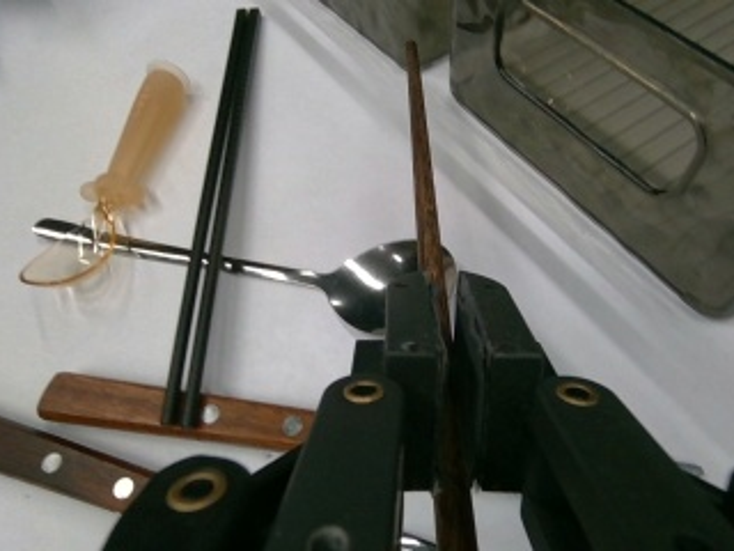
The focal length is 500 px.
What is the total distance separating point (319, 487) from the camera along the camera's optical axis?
0.173 feet

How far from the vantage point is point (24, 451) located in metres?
0.157

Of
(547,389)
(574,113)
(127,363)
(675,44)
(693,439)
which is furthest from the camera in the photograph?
(574,113)

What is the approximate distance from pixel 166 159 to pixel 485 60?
15.0 centimetres

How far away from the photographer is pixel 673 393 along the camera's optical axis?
0.493 feet

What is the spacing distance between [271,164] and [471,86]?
93 millimetres

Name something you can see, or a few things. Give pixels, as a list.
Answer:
- chopstick [423,173]

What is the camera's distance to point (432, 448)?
75 millimetres

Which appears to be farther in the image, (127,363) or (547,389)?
(127,363)

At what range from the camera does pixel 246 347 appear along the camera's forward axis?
0.180 m

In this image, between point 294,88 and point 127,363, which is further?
point 294,88

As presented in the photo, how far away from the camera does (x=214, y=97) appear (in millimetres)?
256

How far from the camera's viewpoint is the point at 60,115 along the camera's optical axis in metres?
0.268

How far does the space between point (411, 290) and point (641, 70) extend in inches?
3.84

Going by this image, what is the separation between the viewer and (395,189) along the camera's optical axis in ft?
0.676

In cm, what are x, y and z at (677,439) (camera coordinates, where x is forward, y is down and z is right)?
(14.4, 4.9, 9.3)

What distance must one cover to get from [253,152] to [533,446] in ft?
0.638

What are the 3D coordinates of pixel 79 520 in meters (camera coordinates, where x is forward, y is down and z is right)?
(0.156, 0.075, -0.088)
